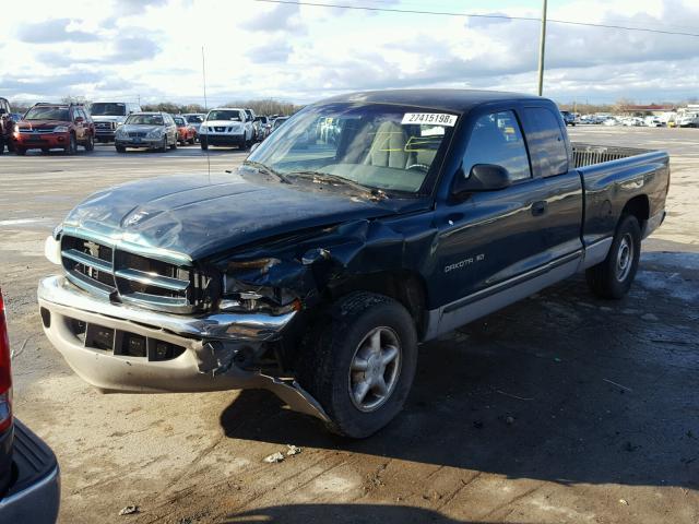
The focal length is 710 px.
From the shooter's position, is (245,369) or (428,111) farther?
(428,111)

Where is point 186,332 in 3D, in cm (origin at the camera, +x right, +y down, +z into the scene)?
(-73, 32, 318)

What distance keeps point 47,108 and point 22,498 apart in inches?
1061

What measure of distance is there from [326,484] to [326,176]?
193 centimetres

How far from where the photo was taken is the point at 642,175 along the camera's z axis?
6672mm

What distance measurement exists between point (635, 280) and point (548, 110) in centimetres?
273

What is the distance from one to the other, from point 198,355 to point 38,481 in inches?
43.4

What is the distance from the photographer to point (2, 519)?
203 centimetres

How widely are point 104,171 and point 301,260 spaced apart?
54.4 feet

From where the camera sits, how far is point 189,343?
10.5 feet

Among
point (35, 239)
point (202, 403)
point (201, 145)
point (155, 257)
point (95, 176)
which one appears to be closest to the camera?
point (155, 257)

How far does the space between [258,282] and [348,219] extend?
704mm

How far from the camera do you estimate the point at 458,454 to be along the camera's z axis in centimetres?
371

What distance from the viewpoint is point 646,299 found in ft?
22.2

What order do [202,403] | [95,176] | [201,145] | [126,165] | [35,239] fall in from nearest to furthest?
1. [202,403]
2. [35,239]
3. [95,176]
4. [126,165]
5. [201,145]

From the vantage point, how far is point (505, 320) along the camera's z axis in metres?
6.01

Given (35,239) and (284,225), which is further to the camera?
(35,239)

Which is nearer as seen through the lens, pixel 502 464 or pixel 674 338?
pixel 502 464

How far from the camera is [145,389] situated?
3.45 m

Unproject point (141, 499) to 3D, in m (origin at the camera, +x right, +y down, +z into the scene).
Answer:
(-0.96, 1.09, 3.25)

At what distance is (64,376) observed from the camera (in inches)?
184

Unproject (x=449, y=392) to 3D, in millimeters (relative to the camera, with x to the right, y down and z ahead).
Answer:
(637, 832, 4512)

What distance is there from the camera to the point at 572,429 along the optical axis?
4020mm
